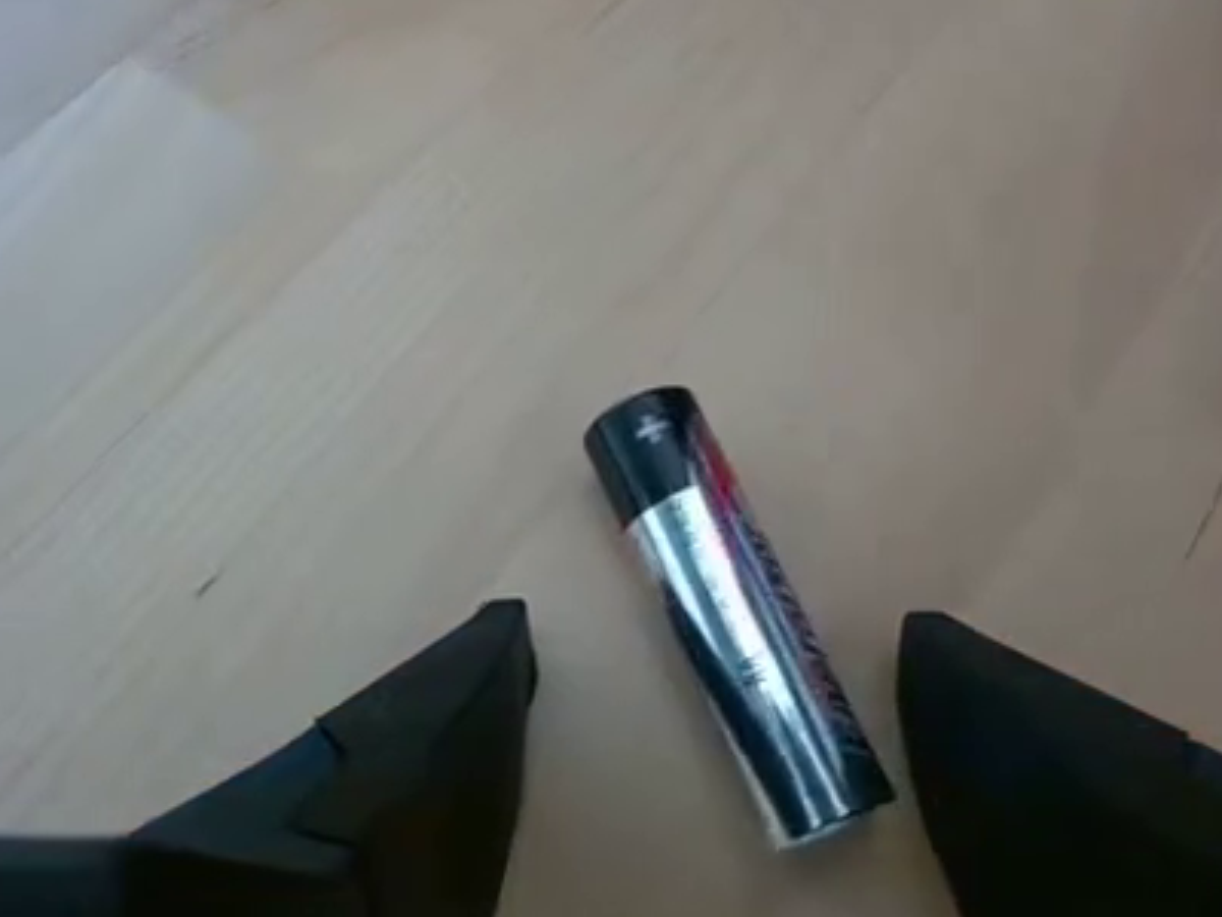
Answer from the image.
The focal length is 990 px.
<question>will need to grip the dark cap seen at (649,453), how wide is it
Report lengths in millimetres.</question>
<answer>~11 millimetres</answer>
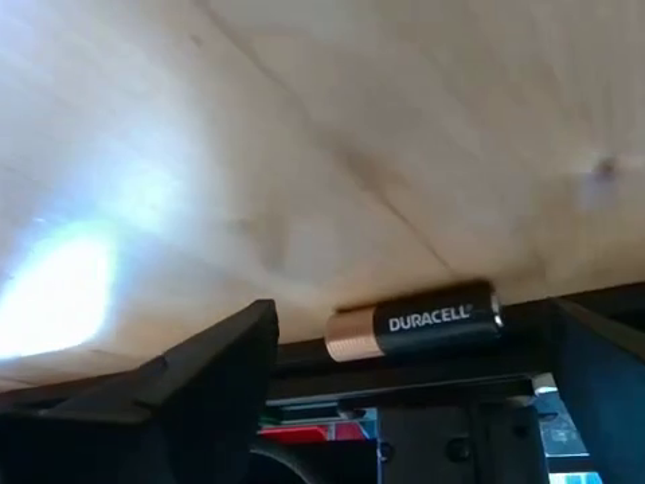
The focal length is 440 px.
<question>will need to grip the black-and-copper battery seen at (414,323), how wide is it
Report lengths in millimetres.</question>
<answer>~15 millimetres</answer>
